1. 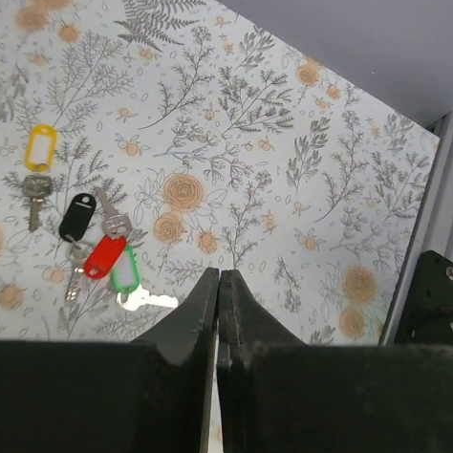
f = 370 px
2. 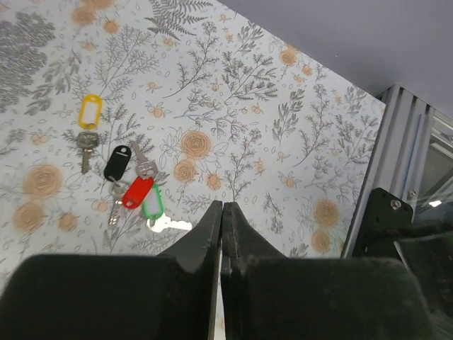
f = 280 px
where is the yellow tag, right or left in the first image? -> left
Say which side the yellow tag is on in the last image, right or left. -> left
